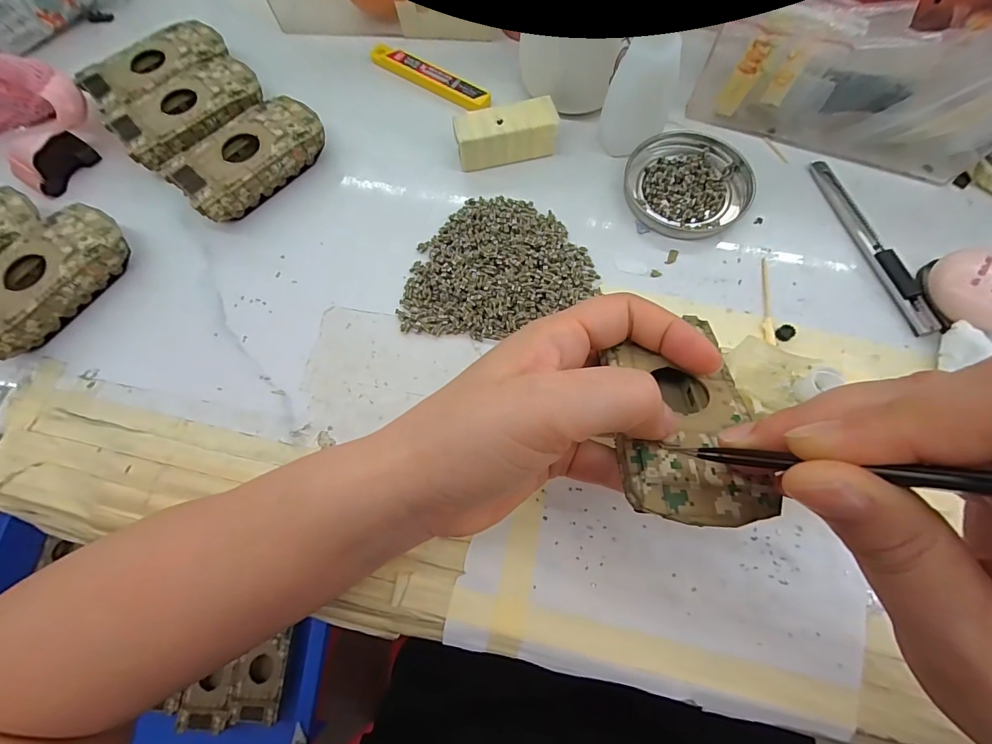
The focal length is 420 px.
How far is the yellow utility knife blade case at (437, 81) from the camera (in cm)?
30.8
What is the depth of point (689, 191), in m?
0.269
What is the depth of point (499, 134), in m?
0.268
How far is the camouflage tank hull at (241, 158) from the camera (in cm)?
28.0
